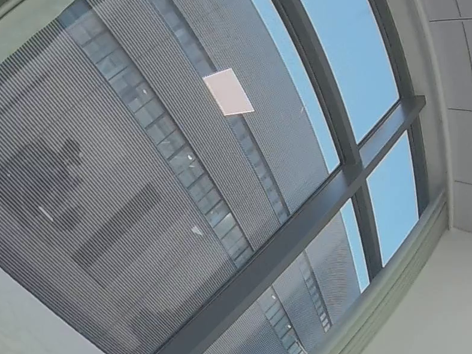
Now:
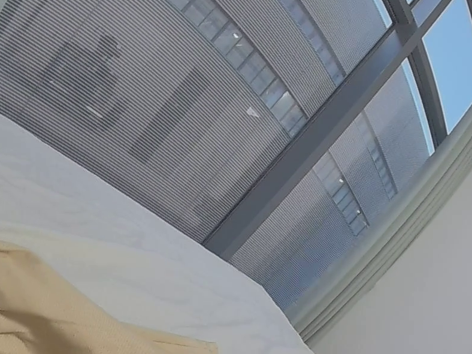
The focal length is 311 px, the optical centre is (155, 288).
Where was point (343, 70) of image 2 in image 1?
[287, 209]
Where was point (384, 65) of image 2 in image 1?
[328, 206]
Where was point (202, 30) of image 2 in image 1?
[160, 148]
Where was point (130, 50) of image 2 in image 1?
[90, 165]
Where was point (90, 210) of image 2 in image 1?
[14, 347]
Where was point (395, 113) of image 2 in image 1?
[332, 247]
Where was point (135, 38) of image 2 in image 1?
[96, 153]
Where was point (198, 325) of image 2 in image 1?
out of view
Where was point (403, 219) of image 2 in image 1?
[339, 348]
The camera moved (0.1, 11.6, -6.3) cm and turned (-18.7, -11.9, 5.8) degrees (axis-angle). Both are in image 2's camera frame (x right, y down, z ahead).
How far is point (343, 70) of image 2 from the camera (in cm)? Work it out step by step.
Match in image 1: (287, 209)
Lens distortion: too large to triangulate
Depth: about 117.2 cm
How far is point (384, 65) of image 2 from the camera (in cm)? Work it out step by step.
Match in image 1: (328, 206)
Lens distortion: too large to triangulate
Depth: about 106.5 cm
